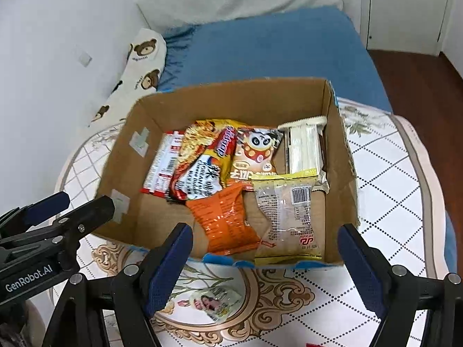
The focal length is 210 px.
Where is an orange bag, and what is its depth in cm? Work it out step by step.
Location: (224, 221)
Edge pixels: (214, 193), (241, 252)
Size in pixels = √((241 - 214)² + (252 - 193)²) = 65 px
Physical size ≈ 9.0 cm
Distance from the camera = focal length × physical size / size in pixels = 210 × 9.0 / 65 = 29.1 cm
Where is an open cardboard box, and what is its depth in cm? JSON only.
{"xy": [126, 154], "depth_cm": 30.7}
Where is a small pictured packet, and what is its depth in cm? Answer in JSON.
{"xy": [213, 302], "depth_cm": 25.7}
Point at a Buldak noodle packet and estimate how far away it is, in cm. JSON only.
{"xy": [200, 165], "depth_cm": 31.8}
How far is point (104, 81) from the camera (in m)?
0.990
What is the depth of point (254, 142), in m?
0.333
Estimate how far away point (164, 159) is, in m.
0.367
